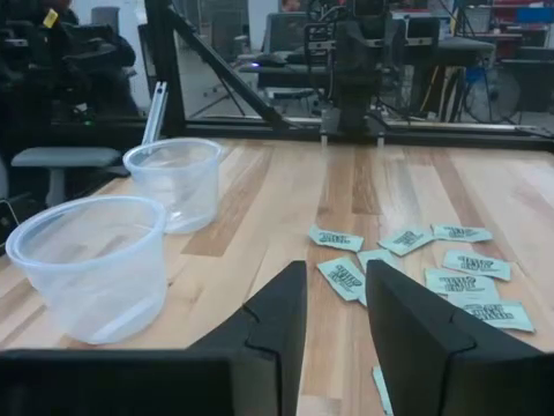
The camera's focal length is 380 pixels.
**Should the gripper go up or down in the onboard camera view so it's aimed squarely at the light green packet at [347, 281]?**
down

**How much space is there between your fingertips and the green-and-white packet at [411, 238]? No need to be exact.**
33 cm

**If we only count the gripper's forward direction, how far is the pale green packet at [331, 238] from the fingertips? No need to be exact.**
28 cm

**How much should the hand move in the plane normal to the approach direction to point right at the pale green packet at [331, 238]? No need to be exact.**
right 2 cm, down 12 cm

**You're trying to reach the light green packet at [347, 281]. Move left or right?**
right

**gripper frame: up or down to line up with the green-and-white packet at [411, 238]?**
down

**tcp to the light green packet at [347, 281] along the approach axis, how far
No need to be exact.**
21 cm

